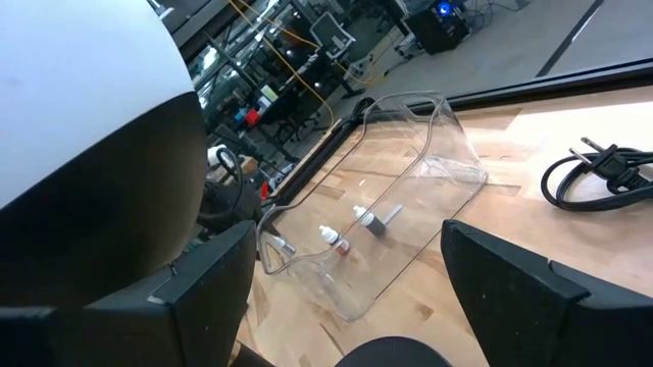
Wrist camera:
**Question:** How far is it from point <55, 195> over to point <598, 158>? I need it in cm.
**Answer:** I get 32.0 cm.

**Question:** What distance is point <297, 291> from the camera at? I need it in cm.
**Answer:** It's about 47.6 cm away.

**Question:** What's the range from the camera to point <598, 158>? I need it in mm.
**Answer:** 245 mm, roughly.

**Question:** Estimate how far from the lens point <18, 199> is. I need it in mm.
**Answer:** Point <18, 199> sits about 88 mm away.

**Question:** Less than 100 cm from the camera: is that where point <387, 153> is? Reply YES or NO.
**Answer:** YES

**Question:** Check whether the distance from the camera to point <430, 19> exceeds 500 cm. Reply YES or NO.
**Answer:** NO

